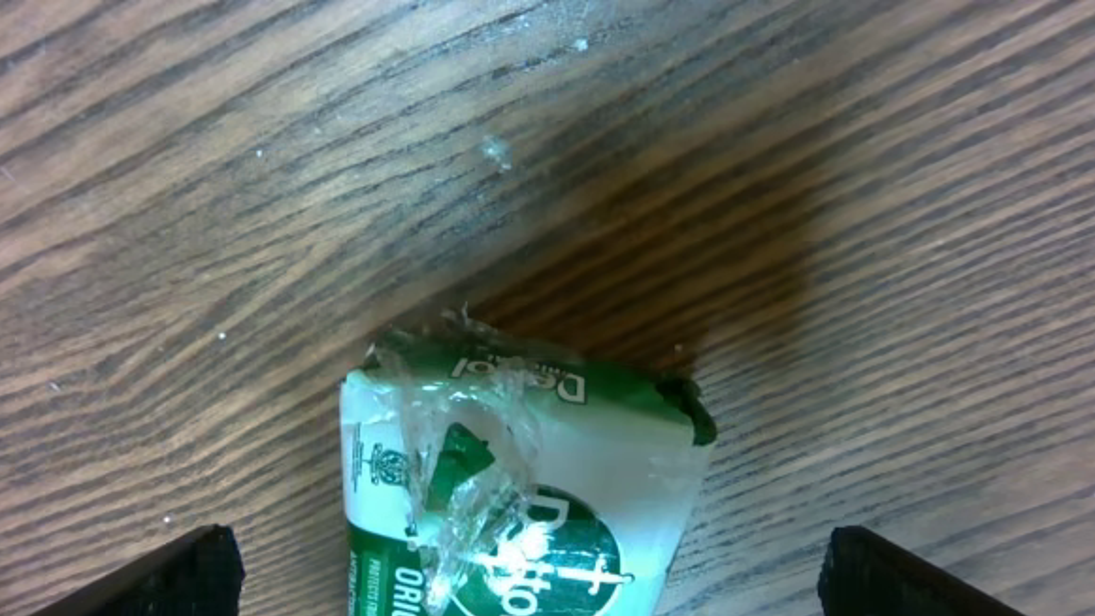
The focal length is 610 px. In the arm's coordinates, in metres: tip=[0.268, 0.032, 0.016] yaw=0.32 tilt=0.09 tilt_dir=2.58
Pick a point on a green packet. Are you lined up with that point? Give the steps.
Green packet: pixel (524, 451)
Spot straight below the gripper: (520, 561)
Offset right in the picture ≈ 0.000 m
Offset up in the picture ≈ 0.020 m
Picture right, in the arm's axes = (cos(yaw), sin(yaw)) = (cos(0.32), sin(0.32)) = (0.949, 0.315)
Picture up, in the arm's axes = (-sin(yaw), cos(yaw)) = (-0.315, 0.949)
Move = offset right × picture right + offset up × picture up = 0.000 × (0.949, 0.315) + 0.020 × (-0.315, 0.949) = (-0.006, 0.019) m
New position = tip + move = (0.268, 0.032) + (-0.006, 0.019) = (0.262, 0.051) m
Length of the move = √((-0.006)² + 0.019²) = 0.01992 m
Lined up (within 0.02 m)? 0.01992 < 0.02, so yes
